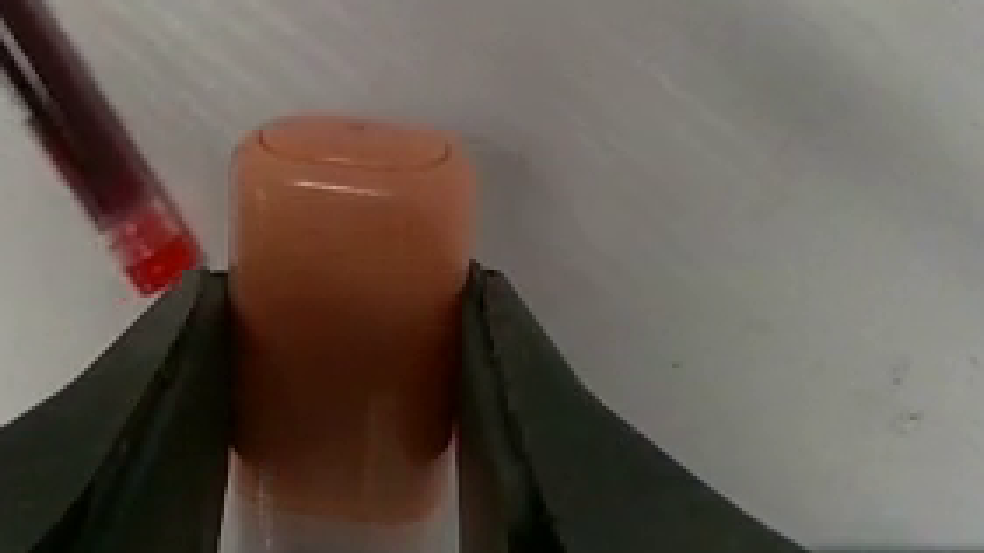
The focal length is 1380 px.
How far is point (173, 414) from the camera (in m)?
0.10
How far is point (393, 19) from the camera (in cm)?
17.7
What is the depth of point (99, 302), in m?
0.19
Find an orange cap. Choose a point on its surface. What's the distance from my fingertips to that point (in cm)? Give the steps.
Where the fingertips would meet: at (348, 303), depth ≈ 14.9 cm
Orange cap: at (355, 215), depth ≈ 12.7 cm
Forward = object depth − fingertip depth = 12.7 − 14.9 = -2.2 cm
Right of the fingertips ≈ 0.2 cm
Down from the fingertips ≈ -1.1 cm
Straight-line distance = √(forward² + right² + down²) = √((-2.2)² + 0.2² + (-1.1)²) = 2.5 cm
